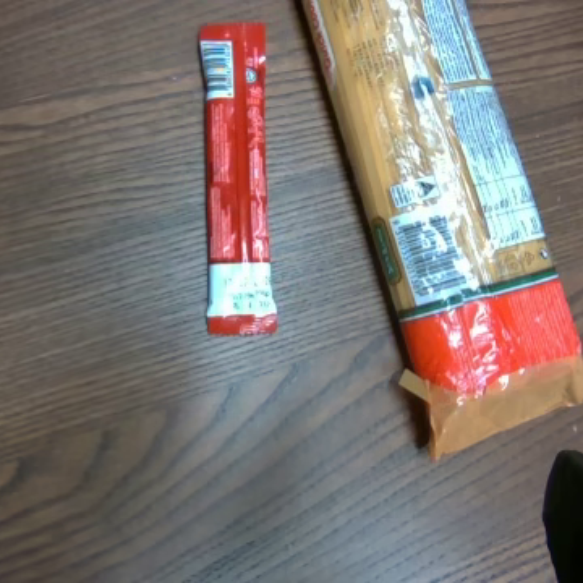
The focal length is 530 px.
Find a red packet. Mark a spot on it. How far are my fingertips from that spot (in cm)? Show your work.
Where the fingertips would meet: pixel (255, 479), depth: about 9.5 cm
Red packet: pixel (243, 310), depth: about 25.0 cm
Forward = object depth - fingertip depth = 25.0 - 9.5 = 15.5 cm
Right of the fingertips: about -0.7 cm
Down from the fingertips: about -2.6 cm
Distance = sqrt(forward^2 + right^2 + down^2) = sqrt(15.5^2 + (-0.7)^2 + (-2.6)^2) = 15.7 cm
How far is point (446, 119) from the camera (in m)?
0.249
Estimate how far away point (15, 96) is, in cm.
25.2
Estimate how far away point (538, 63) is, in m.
0.300
